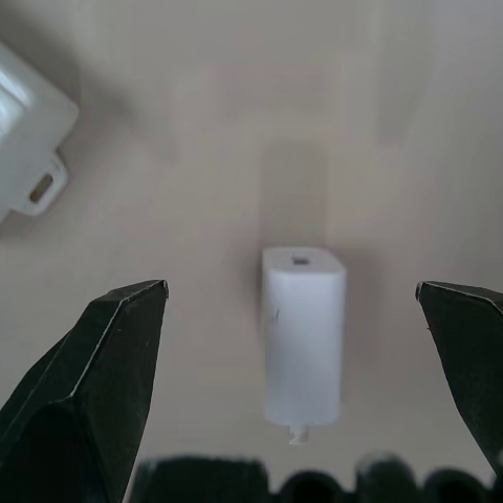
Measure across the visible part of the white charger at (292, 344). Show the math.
Real span ≈ 2.3 cm
Edge pixels: (264, 344), (343, 346)
Span in the image = √((343 − 264)² + (346 − 344)²) = 79 px
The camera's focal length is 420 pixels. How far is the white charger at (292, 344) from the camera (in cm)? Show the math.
Depth = focal length × real span / span in the image = 420 × 2.3 / 79 = 12.2 cm
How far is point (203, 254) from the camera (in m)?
0.149
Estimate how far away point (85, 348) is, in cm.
6.5
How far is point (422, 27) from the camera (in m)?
0.138
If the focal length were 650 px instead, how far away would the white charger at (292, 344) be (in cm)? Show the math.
Depth = focal length × real span / span in the image = 650 × 2.3 / 79 = 18.9 cm
